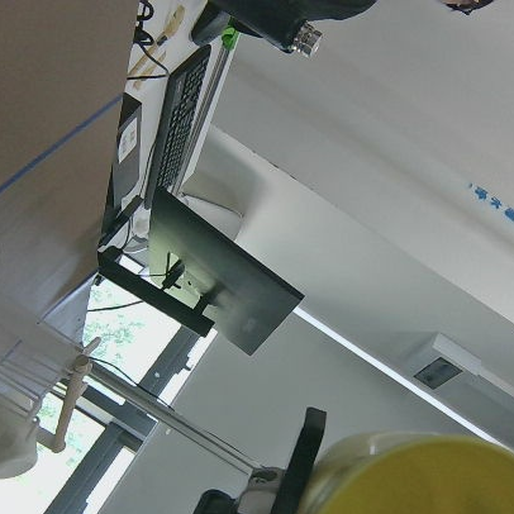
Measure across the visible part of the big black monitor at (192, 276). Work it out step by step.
Real span ≈ 31.1 cm
Opposite edges: (149, 243), (269, 335)
Span in pixels = sqrt((269 - 149)^2 + (335 - 243)^2) = 151 px
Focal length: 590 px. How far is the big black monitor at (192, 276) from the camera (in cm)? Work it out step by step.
Distance = focal length * real span / span in pixels = 590 * 31.1 / 151 = 121.5 cm
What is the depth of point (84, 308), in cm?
116.0
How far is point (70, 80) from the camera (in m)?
0.603
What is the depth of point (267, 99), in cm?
251.0
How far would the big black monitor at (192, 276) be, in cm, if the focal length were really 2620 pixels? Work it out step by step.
Distance = focal length * real span / span in pixels = 2620 * 31.1 / 151 = 539.6 cm
